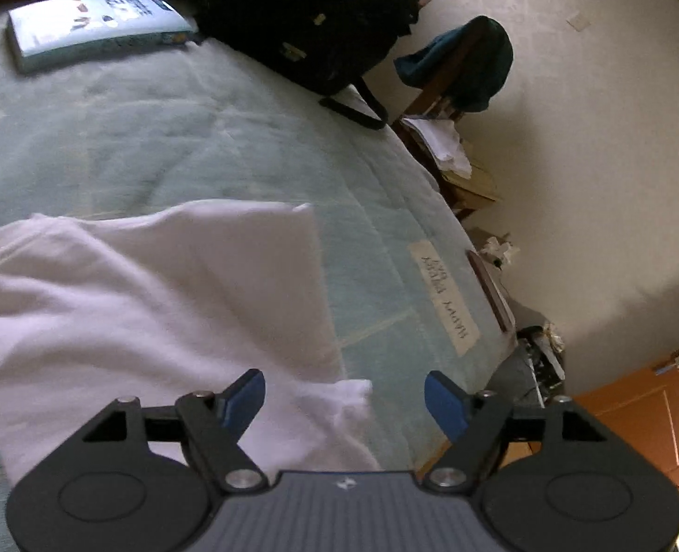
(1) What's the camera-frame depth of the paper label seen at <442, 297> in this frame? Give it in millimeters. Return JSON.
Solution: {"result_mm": 448}
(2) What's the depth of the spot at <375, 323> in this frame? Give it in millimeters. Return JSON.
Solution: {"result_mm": 338}
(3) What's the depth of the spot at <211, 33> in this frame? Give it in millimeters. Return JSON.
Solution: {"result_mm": 446}
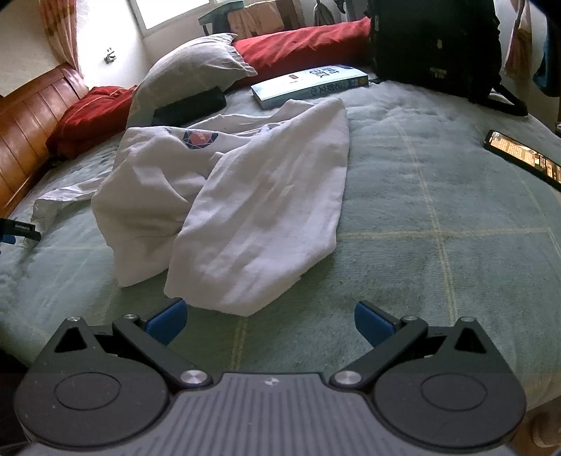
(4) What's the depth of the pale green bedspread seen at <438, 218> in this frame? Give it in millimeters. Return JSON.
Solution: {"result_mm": 204}
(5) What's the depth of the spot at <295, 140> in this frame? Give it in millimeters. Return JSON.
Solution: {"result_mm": 264}
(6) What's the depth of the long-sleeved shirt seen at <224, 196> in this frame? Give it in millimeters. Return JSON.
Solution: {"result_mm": 207}
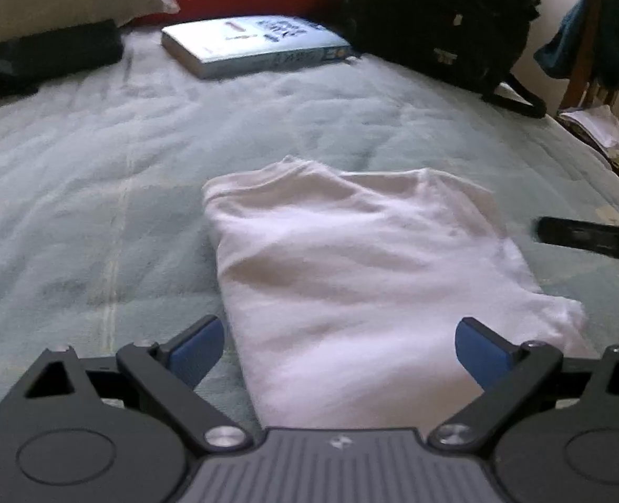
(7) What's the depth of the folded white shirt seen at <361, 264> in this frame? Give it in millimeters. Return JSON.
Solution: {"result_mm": 236}
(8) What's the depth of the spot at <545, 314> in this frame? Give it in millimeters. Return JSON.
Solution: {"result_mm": 228}
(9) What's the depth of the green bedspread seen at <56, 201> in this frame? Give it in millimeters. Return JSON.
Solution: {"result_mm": 266}
